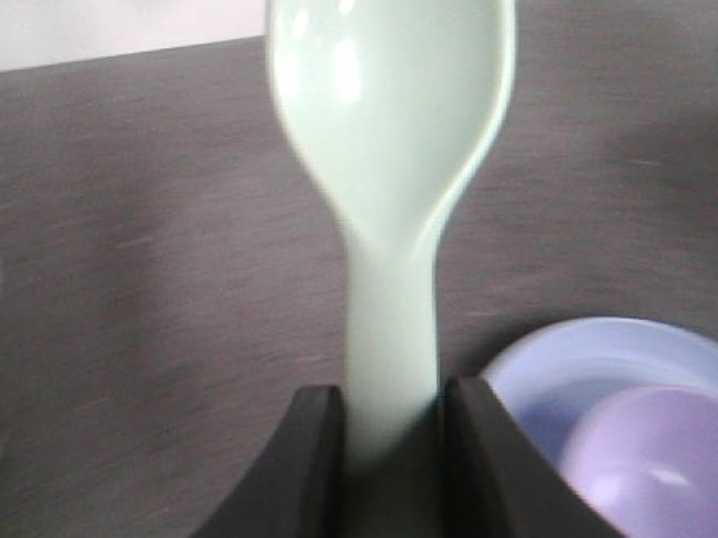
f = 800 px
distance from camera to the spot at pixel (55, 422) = 40.3 cm
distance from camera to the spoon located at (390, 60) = 11.8 cm
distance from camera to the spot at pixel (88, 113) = 51.1 cm
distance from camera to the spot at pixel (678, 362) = 46.4 cm
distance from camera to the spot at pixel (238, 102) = 54.0 cm
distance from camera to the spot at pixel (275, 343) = 44.8 cm
